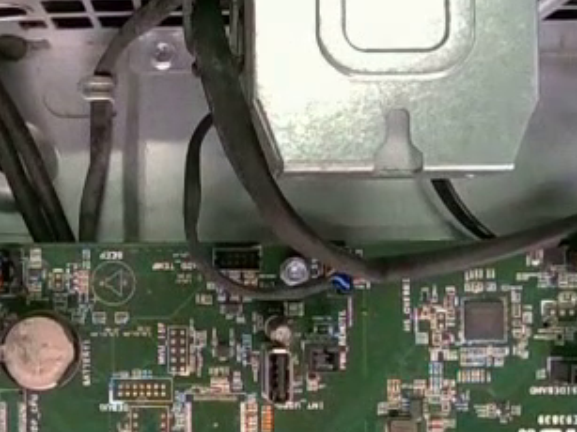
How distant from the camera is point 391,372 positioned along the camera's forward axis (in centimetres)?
21.0

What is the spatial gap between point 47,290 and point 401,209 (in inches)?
4.13

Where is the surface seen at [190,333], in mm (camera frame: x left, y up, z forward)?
(27, -33, 205)

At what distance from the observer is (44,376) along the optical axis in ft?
0.633

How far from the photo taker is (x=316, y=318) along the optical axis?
0.209 m

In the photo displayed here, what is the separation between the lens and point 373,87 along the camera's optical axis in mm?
130

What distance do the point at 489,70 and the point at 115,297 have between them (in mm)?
117

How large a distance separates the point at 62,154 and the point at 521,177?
0.447ft

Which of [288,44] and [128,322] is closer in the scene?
[288,44]

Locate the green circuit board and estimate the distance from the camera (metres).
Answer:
[358,421], 0.208 metres

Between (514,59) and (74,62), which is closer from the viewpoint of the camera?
(514,59)

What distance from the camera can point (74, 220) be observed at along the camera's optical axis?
217 millimetres

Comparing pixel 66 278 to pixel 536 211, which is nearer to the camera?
pixel 66 278

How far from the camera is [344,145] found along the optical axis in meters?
0.129

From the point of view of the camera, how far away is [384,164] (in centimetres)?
13.0

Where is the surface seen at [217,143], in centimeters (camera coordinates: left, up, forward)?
(2.2, 2.1, 22.2)

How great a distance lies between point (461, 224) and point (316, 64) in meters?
0.111

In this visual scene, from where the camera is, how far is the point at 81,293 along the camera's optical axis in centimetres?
20.2
